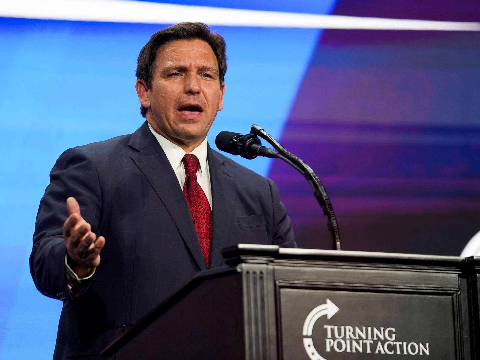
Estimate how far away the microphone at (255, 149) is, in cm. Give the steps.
Opposite edges: (218, 133), (340, 239)
Physical span across the view ≈ 30.3 cm
Span in the image = sqrt((340 - 218)^2 + (239 - 133)^2) = 162 px
Focal length ≈ 4000 px
Depth = focal length * physical span / span in the image = 4000 * 30.3 / 162 = 748.1 cm
